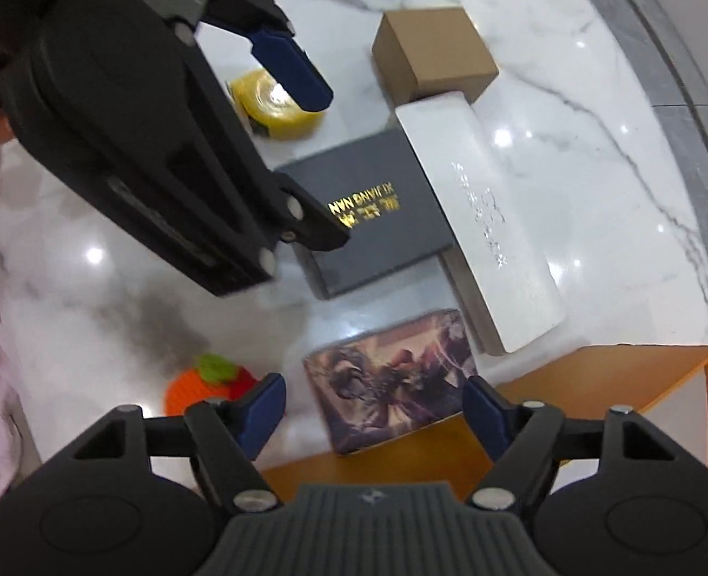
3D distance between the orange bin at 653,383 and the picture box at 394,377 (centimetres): 13.1
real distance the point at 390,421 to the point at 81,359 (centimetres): 20.1
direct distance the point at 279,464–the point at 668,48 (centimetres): 144.3
